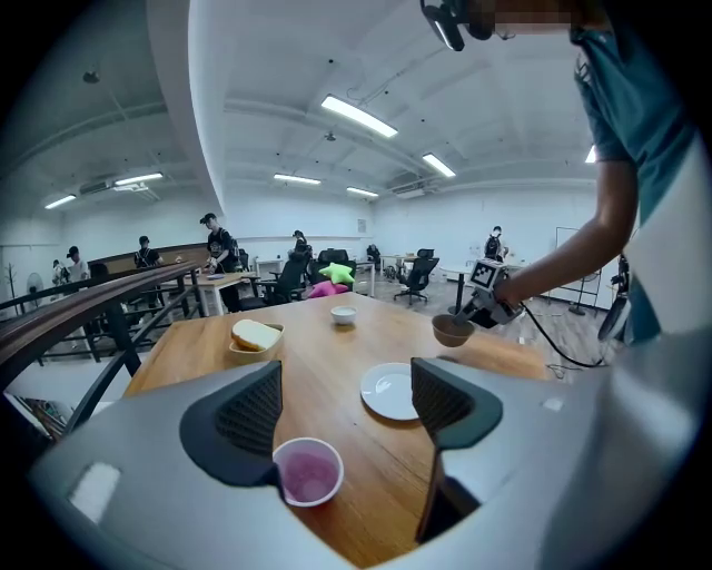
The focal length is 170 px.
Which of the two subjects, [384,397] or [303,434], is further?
[384,397]

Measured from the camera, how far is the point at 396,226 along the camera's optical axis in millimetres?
6378

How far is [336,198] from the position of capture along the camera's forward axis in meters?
6.236

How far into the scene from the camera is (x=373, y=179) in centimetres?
547.1

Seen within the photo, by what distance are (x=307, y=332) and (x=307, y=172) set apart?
529.2 centimetres

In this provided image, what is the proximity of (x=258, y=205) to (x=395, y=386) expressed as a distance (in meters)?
6.065

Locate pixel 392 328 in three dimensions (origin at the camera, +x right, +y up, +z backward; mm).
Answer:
(143, -167, -586)

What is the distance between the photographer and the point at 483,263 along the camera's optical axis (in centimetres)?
35.2

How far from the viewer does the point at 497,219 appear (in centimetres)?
368.6

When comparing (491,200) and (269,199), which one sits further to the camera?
(269,199)

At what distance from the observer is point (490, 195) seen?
373.0 cm

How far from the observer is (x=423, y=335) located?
0.520 m

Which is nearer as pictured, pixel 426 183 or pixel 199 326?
pixel 199 326

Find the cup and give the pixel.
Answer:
(307, 471)

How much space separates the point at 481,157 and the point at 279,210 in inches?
250.71

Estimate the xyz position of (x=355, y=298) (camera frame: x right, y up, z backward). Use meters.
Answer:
(0.017, -0.093, -0.974)

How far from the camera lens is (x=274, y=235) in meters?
5.231

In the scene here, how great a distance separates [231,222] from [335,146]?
147.34 inches
